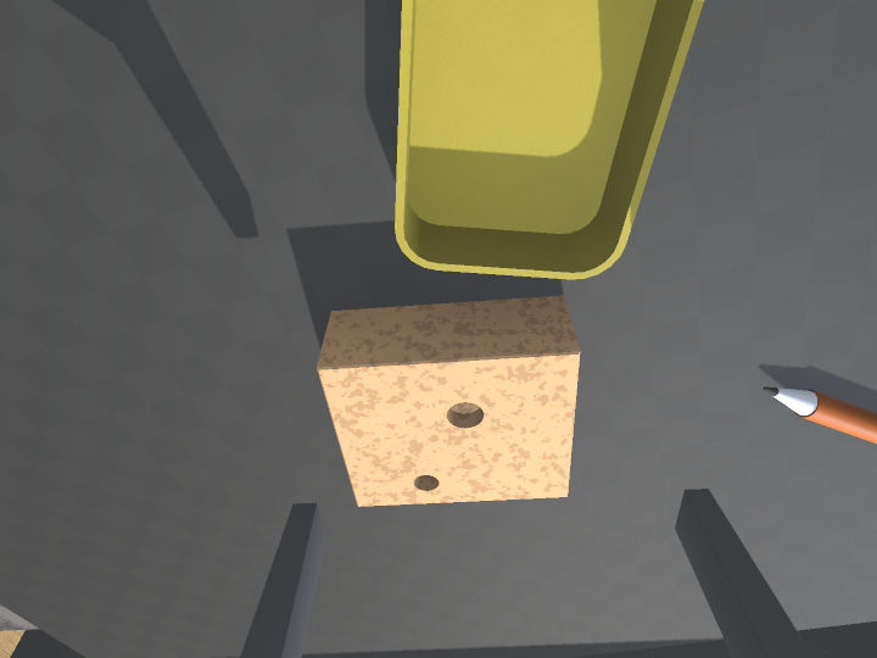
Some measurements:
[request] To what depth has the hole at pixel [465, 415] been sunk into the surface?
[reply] 0.5 cm
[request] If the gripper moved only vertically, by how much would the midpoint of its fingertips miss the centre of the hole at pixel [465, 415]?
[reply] 1.1 cm
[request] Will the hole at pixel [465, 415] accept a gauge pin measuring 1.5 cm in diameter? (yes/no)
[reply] No
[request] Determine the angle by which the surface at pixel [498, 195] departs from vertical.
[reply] 90°
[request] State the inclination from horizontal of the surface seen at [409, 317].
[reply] 90°
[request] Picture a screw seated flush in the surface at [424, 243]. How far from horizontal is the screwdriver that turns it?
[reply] 0°
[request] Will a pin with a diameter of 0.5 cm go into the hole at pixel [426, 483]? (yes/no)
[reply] Yes
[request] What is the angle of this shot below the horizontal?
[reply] 52°
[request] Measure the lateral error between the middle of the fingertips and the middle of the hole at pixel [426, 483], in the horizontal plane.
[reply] 2.9 cm
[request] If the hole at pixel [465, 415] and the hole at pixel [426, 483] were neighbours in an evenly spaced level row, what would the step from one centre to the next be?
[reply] 3.1 cm
